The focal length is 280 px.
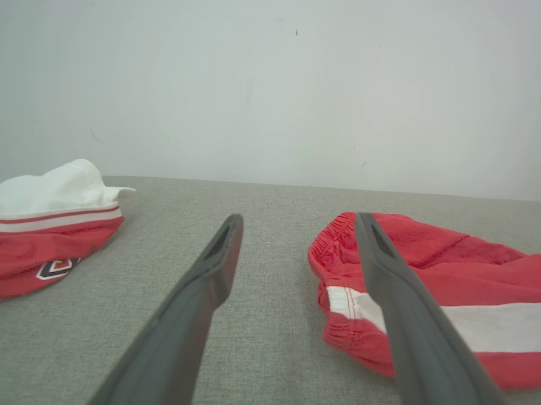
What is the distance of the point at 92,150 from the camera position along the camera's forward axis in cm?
66.0

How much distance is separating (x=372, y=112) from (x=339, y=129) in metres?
0.080

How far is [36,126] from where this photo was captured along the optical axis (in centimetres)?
64.0

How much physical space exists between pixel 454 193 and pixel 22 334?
825 millimetres

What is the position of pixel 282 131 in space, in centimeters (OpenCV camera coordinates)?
(3.0, -16.1, 62.6)

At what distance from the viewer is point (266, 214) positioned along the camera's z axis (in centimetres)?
37.8

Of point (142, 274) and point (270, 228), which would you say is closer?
point (142, 274)

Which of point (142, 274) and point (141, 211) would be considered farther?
point (141, 211)

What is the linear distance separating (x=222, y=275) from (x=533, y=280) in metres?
0.269

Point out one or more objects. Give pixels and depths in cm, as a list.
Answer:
- garment [470, 304]: 20.2 cm

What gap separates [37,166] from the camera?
680 millimetres

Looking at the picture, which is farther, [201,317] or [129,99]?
[129,99]

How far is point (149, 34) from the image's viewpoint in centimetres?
56.0

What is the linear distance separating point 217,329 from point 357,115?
54.2cm

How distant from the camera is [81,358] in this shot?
201mm

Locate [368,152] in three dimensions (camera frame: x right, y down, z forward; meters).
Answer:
(0.236, -0.120, 0.637)

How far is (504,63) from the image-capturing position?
54.6 centimetres

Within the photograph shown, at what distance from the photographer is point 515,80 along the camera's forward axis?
0.557 m
